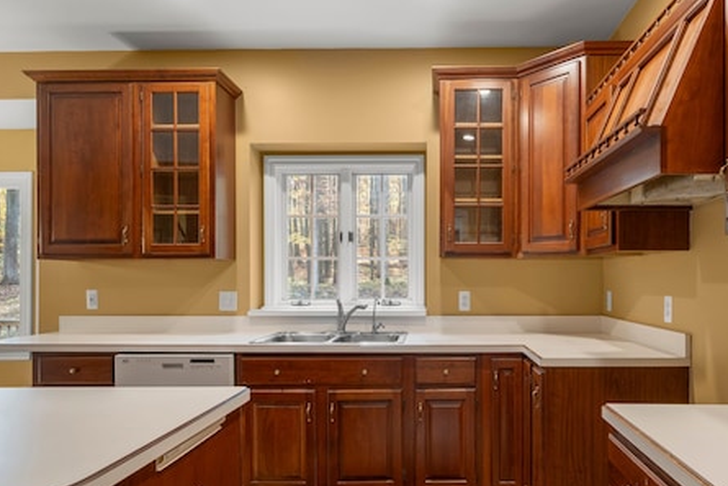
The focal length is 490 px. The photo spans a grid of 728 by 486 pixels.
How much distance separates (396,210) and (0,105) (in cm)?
262

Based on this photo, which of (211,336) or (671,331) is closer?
(671,331)

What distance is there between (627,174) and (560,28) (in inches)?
72.5

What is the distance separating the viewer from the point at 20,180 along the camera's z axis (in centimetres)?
394

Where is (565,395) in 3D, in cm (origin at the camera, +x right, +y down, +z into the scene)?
(86, 65, 197)

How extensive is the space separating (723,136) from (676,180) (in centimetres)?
28

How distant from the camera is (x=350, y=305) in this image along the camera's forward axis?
10.7 ft

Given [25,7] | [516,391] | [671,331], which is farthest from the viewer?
[25,7]

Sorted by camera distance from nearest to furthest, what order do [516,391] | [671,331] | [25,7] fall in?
[671,331], [516,391], [25,7]

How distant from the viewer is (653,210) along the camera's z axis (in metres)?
1.97

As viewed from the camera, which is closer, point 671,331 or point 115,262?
point 671,331

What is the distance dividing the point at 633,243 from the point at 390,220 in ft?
5.44

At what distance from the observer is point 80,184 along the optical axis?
3057mm

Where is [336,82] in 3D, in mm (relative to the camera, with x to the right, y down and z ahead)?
(-156, -998, 3231)

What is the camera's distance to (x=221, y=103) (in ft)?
10.2

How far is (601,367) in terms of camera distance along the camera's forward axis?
1.94m

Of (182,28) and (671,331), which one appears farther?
(182,28)

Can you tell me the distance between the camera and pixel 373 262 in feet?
10.9

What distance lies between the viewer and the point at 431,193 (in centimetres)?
314

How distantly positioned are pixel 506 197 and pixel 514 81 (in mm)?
659

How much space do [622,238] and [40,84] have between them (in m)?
3.23

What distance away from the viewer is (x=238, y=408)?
1.49 m

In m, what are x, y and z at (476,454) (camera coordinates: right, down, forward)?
(0.60, 1.12, 2.48)
